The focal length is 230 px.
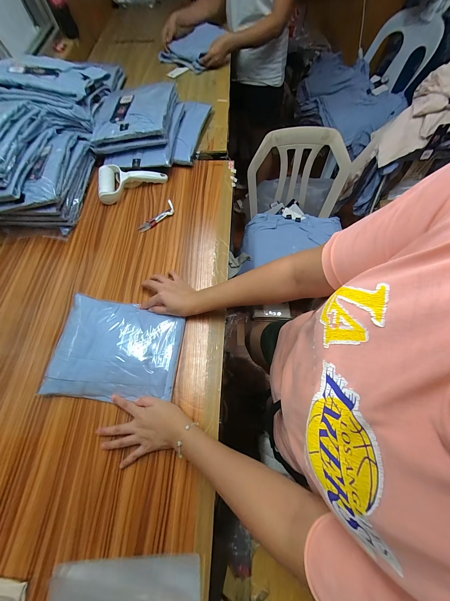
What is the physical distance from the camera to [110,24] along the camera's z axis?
3.117ft

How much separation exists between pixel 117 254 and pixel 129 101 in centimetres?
45.0

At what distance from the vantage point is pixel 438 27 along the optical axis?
3.925 feet

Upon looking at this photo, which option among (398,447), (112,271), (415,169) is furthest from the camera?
(415,169)

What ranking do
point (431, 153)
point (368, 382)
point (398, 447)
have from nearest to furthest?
point (398, 447), point (368, 382), point (431, 153)

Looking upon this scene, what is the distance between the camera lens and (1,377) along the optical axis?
1.631 feet

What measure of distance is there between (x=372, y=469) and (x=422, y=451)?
0.117ft

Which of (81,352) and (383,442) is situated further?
(81,352)

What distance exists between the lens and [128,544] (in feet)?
1.228

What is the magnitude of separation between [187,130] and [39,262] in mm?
572

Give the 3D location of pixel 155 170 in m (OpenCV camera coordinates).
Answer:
(-0.204, -0.380, 0.675)

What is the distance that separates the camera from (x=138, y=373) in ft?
1.495

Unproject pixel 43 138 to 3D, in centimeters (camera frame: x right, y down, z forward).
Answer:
(-47.2, -42.2, 60.1)

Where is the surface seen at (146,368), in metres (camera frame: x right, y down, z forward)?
(-0.156, 0.135, 0.458)

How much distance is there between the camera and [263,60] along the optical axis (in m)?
0.991

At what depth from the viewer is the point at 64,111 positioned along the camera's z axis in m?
0.615

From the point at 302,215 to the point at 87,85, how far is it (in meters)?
0.927

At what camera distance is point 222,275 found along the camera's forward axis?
1.833 ft

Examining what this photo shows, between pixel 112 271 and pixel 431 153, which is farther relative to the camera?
pixel 431 153

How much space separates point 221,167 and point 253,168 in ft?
1.205

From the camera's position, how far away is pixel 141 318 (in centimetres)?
50.4

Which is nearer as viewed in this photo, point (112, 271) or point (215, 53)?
point (112, 271)

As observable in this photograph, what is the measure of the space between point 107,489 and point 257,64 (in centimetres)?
152.2
